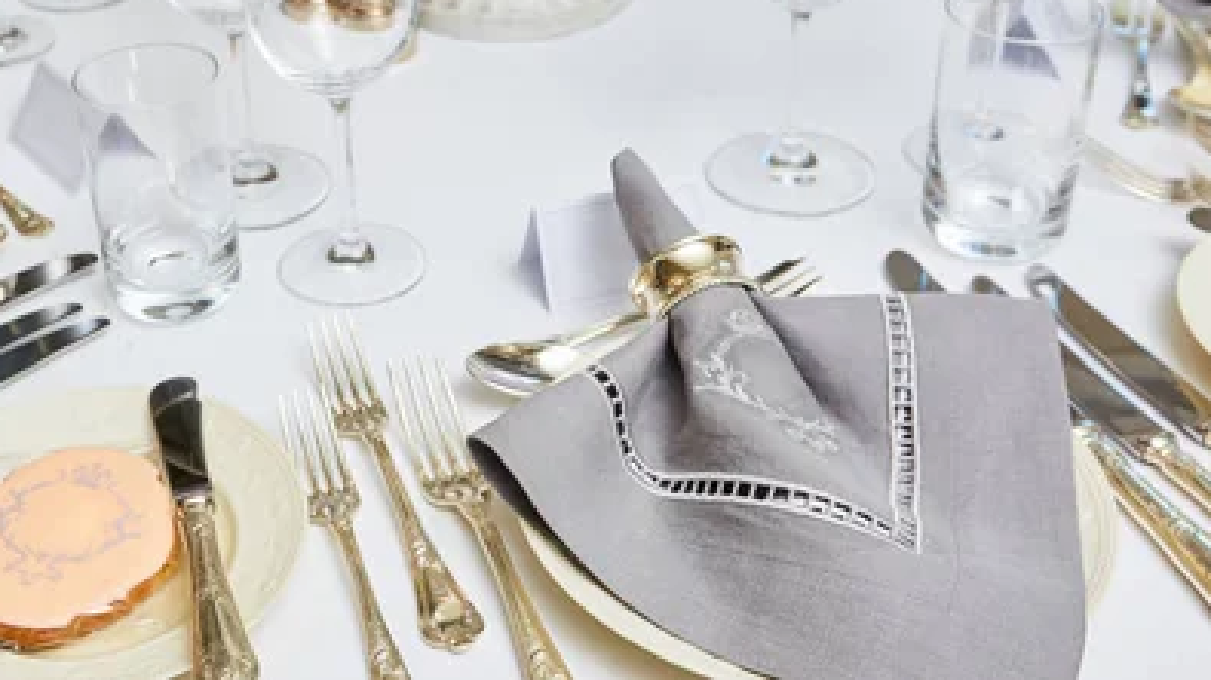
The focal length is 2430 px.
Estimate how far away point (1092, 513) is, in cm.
75.0
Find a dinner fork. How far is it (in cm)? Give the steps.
Pixel: (369, 430)
Edges: (323, 323), (461, 650)
Size in the image = sqrt((461 - 323)**2 + (650 - 323)**2) = 355 px
True size ~ 12.2 cm
Distance = focal length * true size / size in the image = 2430 * 12.2 / 355 = 83.5 cm
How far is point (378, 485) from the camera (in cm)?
80.5
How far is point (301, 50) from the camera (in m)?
0.872
